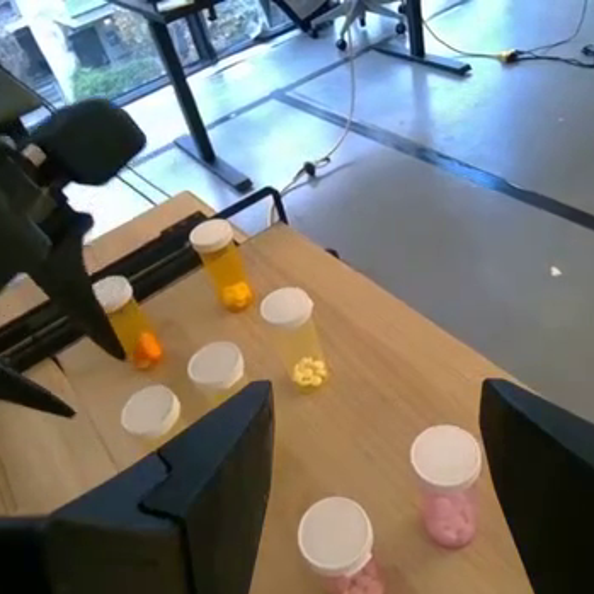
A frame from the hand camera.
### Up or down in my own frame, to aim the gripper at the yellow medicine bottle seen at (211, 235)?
Down.

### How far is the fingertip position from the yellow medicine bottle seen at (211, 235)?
262 mm.

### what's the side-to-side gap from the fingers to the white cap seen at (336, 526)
10 mm to the left.

